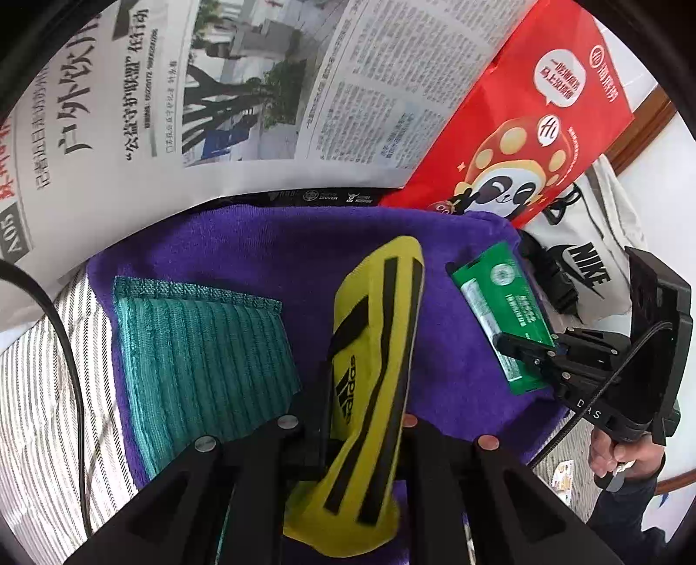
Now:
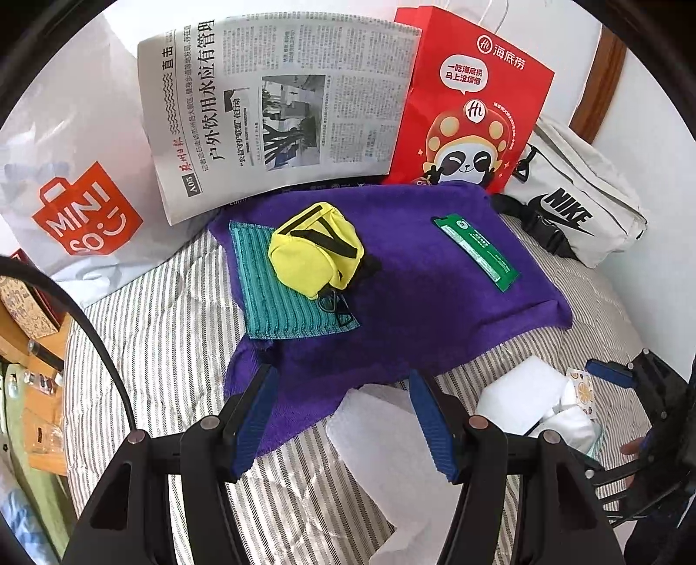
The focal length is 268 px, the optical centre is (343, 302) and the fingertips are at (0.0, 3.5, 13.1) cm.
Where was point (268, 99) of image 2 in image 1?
[212, 10]
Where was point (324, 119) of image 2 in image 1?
[326, 71]
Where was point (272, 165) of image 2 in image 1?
[195, 155]
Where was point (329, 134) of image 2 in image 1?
[326, 103]
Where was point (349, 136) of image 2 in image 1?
[363, 114]
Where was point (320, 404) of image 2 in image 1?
out of view
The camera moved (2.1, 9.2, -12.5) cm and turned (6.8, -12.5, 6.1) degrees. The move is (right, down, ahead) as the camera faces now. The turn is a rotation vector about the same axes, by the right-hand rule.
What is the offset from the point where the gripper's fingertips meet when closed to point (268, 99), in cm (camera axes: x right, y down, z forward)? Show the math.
Match in image 1: (212, 10)
Lens distortion: too large to triangulate
Estimated depth ≈ 19.1 cm
Right of the camera ≈ -7.1 cm
Down from the camera ≈ -19.2 cm
Offset = (right, down, depth) - fingertips = (-7.1, -19.2, 19.1) - (0.0, 3.5, 13.1) = (-7.1, -22.7, 6.0) cm
If I closed now, would that point be between the fingertips? no
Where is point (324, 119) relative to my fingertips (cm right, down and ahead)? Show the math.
Match in image 1: (326, 71)
Lens distortion: too large to triangulate
Estimated depth ≈ 22.7 cm
Right of the camera ≈ -1.9 cm
Down from the camera ≈ -18.7 cm
Offset = (right, down, depth) - fingertips = (-1.9, -18.7, 22.7) - (0.0, 3.5, 13.1) = (-1.9, -22.2, 9.6) cm
If I closed now, would that point be between the fingertips? no
